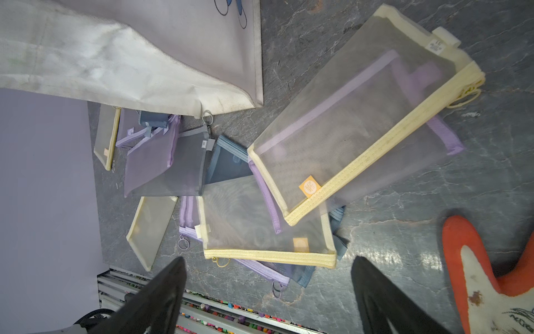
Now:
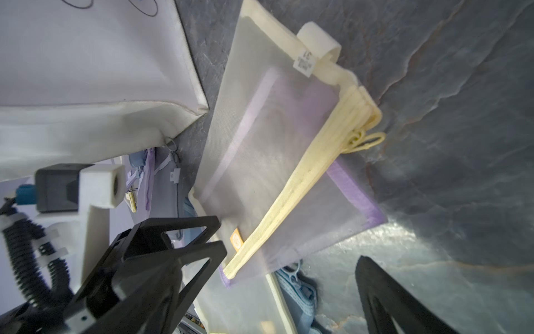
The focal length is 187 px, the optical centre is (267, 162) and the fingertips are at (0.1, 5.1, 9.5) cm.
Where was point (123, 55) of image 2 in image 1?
[228, 50]
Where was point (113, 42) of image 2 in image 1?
[226, 40]
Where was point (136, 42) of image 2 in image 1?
[236, 44]
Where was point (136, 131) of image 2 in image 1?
[189, 100]
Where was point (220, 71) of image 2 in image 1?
[284, 86]
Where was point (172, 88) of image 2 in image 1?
[246, 83]
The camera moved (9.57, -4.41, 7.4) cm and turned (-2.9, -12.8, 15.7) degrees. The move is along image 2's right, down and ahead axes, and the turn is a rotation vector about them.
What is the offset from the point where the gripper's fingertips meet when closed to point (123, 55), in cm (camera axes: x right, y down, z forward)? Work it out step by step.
Same point in image 1: (228, 50)
Lens distortion: small
Without the rotation = (228, 50) rotated by (2.9, 12.8, -15.7) degrees = (240, 51)
Parallax in x = 240 - 123 = 117 px
Pixels from centre = 240 - 267 = -27 px
Depth = (focal length × move right - pixels from centre × move ahead) / parallax = (187 × 9.57 - (-27) × 7.4) / 117 = (1789.59 - (-199.8)) / 117 = 1989.39 / 117 = 17.0 cm
Right of the camera ≈ -13.2 cm
Down from the camera ≈ -9.0 cm
Offset = (right, down, depth) - fingertips = (-13.2, -9.0, 17.0) - (0.1, 5.1, 9.5) = (-13.3, -14.1, 7.5) cm
Is that point where the fingertips would close? no
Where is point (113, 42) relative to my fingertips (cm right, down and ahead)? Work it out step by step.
Same point in image 1: (226, 40)
Lens distortion: small
Without the rotation = (226, 40) rotated by (2.9, 12.8, -15.7) degrees = (235, 42)
Parallax in x = 235 - 113 = 122 px
Pixels from centre = 235 - 267 = -32 px
Depth = (focal length × move right - pixels from centre × move ahead) / parallax = (187 × 9.57 - (-32) × 7.4) / 122 = (1789.59 - (-236.8)) / 122 = 2026.39 / 122 = 16.6 cm
Right of the camera ≈ -13.8 cm
Down from the camera ≈ -9.9 cm
Offset = (right, down, depth) - fingertips = (-13.8, -9.9, 16.6) - (0.1, 5.1, 9.5) = (-13.9, -15.0, 7.1) cm
Is that point where the fingertips would close? no
